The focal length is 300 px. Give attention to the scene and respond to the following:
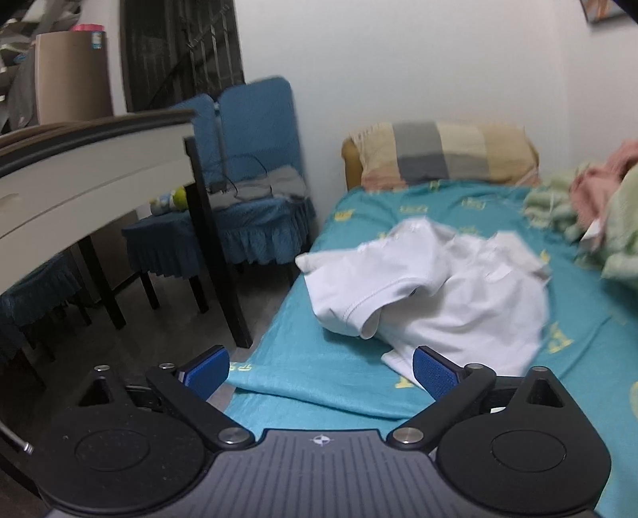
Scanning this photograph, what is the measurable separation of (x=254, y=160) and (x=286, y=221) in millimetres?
484

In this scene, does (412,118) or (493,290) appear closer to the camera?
(493,290)

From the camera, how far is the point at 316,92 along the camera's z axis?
120.2 cm

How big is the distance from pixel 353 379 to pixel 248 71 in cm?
151.3

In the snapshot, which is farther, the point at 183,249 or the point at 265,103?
the point at 265,103

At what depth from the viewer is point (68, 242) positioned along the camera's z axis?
15.17 inches

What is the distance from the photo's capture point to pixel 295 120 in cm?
128.8

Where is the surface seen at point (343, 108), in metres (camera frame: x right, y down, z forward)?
(0.098, -0.783, 1.215)

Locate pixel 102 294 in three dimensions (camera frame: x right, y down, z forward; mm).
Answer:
(-1074, 86, 1157)

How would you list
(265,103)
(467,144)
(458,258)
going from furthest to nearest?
1. (265,103)
2. (467,144)
3. (458,258)

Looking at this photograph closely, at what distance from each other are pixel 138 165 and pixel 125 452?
2.194ft

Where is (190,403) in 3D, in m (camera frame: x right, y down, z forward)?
(-0.037, 0.035, 0.071)

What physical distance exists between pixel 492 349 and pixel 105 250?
194.8 centimetres

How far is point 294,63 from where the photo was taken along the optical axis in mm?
1150

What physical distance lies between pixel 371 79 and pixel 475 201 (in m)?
0.786

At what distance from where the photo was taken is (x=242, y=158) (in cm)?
133.8

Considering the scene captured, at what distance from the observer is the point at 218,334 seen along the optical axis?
44.63 inches

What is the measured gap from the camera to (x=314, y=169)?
1388 mm

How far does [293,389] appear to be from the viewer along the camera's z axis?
29.9cm

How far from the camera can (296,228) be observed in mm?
1159

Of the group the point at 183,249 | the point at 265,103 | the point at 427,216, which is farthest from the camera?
the point at 265,103

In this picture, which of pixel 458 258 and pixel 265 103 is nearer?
pixel 458 258

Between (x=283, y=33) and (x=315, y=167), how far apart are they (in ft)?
2.415
